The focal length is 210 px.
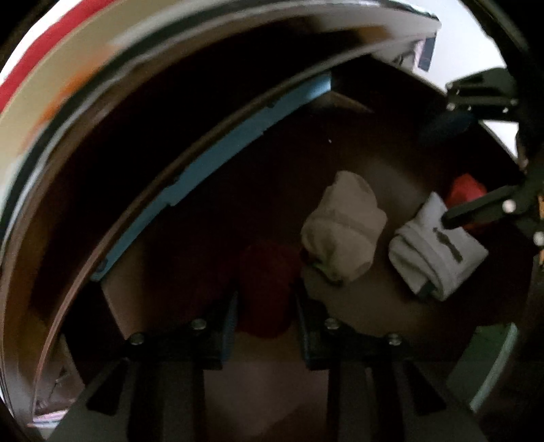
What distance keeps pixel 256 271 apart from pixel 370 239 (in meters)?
0.073

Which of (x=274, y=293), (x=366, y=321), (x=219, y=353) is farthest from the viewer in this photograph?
(x=366, y=321)

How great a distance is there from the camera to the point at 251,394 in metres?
0.128

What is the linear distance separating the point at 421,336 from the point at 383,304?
0.048 meters

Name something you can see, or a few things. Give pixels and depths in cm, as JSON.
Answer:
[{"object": "drawer", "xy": [357, 312], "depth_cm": 13.0}]

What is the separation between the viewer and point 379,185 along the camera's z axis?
0.523 ft

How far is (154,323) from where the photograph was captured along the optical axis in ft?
0.516

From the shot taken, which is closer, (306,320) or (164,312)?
(306,320)

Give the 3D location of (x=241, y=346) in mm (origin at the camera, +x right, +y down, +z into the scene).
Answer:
(-19, 87, 142)

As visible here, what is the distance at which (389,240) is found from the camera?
0.142 m

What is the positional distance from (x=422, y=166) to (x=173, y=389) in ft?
0.801

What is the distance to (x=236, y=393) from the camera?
0.130 metres

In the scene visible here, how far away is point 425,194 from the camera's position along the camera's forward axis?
5.83 inches

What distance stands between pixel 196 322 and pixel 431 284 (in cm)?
15.2

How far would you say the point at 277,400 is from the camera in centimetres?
12.3

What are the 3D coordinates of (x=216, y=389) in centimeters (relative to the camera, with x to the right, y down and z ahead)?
(-4.2, 13.0, 13.3)

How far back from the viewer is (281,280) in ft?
0.350
